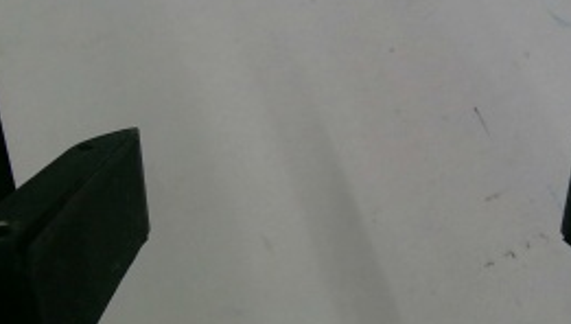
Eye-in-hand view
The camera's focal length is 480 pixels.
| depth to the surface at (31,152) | 0.263 m |
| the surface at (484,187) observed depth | 0.231 m |
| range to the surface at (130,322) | 0.237 m |
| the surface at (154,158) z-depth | 0.254 m |
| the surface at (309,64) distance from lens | 0.256 m |
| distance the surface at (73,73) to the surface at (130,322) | 0.139 m |
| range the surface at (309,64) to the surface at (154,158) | 0.096 m |
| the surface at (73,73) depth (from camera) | 0.271 m |
